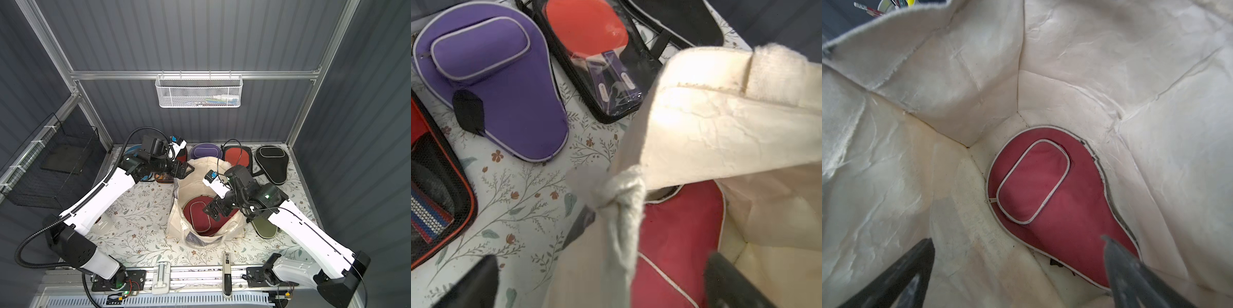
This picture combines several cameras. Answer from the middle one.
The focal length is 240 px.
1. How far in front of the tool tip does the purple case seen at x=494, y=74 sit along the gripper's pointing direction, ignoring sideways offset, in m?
0.310 metres
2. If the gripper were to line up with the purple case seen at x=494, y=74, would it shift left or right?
left
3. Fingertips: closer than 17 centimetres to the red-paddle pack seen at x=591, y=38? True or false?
false
